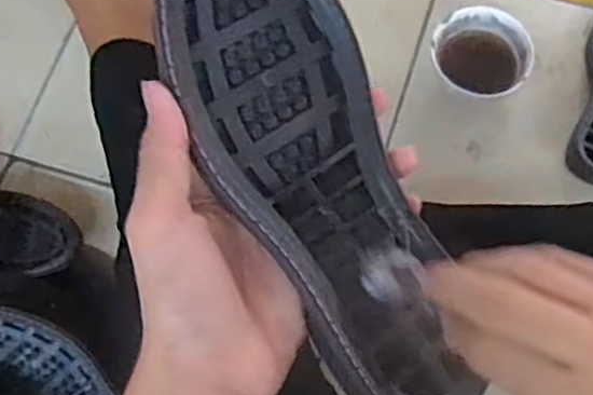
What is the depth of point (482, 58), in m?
0.838
